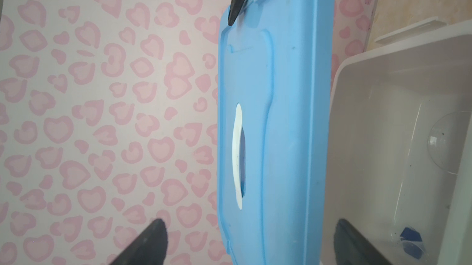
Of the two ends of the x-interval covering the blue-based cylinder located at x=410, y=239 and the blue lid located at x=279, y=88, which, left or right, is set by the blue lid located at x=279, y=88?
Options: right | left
left
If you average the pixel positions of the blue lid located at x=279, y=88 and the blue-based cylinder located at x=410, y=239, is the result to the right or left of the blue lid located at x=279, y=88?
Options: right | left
right
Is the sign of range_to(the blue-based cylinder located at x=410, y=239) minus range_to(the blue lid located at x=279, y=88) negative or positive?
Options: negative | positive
positive
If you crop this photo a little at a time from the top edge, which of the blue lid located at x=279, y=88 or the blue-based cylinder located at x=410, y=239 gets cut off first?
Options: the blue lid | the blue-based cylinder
the blue lid
